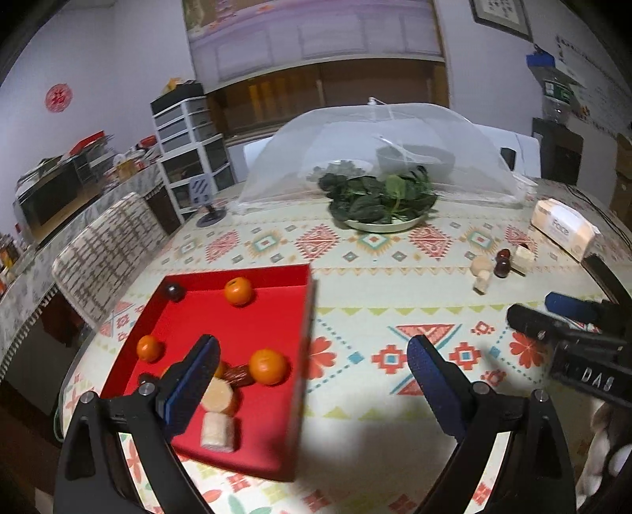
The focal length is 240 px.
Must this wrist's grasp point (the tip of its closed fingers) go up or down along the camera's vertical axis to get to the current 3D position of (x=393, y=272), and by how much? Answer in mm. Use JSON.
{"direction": "up", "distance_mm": 29}

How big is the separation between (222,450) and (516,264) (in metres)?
0.40

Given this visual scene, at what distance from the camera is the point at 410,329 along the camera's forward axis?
23.5cm

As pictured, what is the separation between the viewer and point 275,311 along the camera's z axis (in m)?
0.28

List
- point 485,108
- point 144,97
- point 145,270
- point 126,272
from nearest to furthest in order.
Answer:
point 145,270
point 126,272
point 485,108
point 144,97

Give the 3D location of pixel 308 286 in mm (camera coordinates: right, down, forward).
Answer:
(-7, 20, 266)

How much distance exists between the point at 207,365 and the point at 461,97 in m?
1.64

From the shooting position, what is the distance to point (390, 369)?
20.6 cm

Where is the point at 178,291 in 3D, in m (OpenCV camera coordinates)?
(-0.200, 0.034, 0.318)

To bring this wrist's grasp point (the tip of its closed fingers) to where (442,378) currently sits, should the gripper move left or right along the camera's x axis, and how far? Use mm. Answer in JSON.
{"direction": "right", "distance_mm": 47}

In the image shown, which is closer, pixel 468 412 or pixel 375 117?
pixel 468 412

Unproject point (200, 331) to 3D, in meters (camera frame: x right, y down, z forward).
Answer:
(-0.143, 0.080, 0.274)

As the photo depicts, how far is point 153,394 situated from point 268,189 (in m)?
0.52

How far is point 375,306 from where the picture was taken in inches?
10.57

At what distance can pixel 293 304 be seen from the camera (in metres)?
0.29

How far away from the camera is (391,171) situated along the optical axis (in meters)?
0.46

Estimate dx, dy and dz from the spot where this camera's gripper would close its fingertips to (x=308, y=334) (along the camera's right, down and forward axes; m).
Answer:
(-0.006, 0.034, 0.115)

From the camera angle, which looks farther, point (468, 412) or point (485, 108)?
point (485, 108)

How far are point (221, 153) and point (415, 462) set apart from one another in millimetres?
1681

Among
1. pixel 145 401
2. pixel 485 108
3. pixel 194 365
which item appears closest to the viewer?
pixel 145 401

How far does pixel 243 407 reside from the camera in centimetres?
19.3

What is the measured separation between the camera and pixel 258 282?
312mm

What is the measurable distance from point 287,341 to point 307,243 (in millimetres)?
185

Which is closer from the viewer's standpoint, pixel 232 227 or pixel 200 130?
pixel 232 227

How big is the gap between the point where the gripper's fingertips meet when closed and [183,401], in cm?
7.9

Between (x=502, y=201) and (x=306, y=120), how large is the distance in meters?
0.48

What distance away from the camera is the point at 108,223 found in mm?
493
